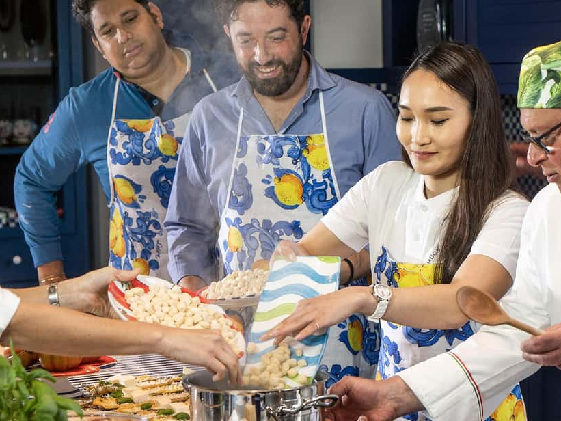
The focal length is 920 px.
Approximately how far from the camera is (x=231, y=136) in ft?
8.32

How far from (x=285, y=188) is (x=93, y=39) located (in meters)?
0.96

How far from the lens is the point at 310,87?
2.46m

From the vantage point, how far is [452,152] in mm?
1853

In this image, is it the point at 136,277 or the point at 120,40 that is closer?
the point at 136,277

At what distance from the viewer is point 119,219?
298 cm

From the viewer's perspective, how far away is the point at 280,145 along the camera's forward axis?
8.15 ft

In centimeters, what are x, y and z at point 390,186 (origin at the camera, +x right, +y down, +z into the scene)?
(24, -5, 204)

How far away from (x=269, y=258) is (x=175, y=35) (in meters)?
0.93

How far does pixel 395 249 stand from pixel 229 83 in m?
1.26

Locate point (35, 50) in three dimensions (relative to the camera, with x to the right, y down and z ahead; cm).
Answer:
(-113, -74, 420)

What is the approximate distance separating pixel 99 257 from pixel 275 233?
6.97ft

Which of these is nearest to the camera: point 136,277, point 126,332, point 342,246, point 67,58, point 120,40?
point 126,332

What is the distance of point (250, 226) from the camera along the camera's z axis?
252 centimetres

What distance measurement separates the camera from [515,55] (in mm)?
3297

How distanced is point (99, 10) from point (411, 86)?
1.33 m

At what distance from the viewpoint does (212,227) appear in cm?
267

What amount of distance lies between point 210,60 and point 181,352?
5.75ft

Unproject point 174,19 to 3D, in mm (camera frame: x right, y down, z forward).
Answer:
(-375, -677, 3238)

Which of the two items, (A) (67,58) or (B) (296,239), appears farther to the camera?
(A) (67,58)

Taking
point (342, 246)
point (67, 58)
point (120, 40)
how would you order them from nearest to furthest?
point (342, 246) → point (120, 40) → point (67, 58)

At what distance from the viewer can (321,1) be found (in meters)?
3.94

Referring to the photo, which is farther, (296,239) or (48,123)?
(48,123)
